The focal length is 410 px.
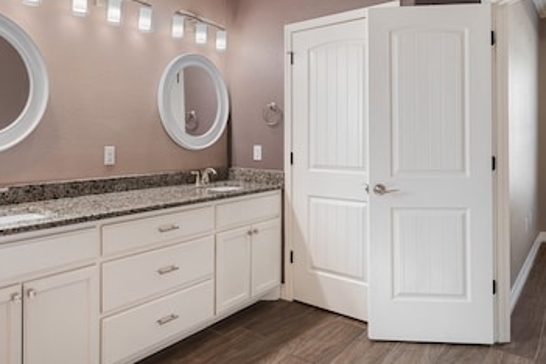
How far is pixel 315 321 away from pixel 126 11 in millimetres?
2399

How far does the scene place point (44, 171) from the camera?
210cm

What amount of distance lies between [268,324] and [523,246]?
244 cm

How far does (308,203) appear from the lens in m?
3.06

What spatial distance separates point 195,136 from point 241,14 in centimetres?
109

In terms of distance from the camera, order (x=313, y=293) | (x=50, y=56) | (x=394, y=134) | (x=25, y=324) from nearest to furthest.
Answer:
(x=25, y=324) → (x=50, y=56) → (x=394, y=134) → (x=313, y=293)

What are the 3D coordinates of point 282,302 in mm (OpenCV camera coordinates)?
(36, 870, 3181)

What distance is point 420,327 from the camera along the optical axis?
2.71 metres

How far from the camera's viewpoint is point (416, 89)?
2539mm

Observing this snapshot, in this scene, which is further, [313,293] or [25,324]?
[313,293]

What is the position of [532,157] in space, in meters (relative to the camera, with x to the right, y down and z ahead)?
(2.48, -0.28, 4.51)

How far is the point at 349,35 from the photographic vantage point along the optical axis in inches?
109

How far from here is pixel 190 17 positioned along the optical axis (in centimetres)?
288

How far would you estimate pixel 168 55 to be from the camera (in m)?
2.79

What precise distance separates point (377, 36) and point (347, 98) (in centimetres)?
46

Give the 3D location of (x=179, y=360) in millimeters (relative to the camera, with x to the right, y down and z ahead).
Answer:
(-528, 963, 2295)

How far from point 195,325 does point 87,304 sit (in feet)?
2.51

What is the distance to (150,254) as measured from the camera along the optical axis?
2.08 meters

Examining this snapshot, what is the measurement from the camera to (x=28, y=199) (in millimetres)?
2004

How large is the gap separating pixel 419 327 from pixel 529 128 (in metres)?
2.50

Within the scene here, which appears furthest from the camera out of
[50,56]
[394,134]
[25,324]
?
[394,134]

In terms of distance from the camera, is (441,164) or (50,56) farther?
(441,164)
